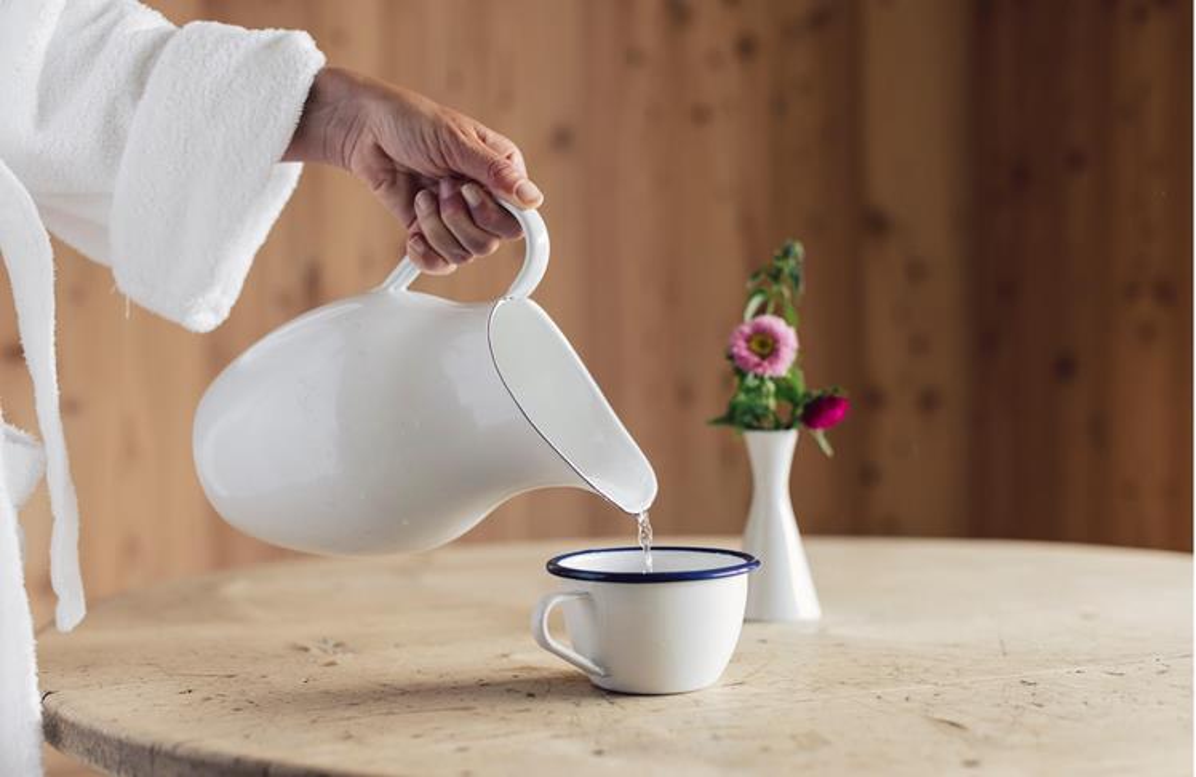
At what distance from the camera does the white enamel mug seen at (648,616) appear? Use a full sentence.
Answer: Looking through the camera, the white enamel mug seen at (648,616) is about 1.22 m away.
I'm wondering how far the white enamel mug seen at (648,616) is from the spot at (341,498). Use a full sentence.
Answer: Measured in 3D, the distance from the spot at (341,498) to the white enamel mug seen at (648,616) is 0.20 m.
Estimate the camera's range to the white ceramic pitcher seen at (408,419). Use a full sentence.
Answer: Along the camera's viewing axis, the white ceramic pitcher seen at (408,419) is 1.25 m out.
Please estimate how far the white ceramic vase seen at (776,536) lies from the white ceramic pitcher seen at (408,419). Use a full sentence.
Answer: From the white ceramic vase seen at (776,536) to the white ceramic pitcher seen at (408,419) it is 0.35 m.
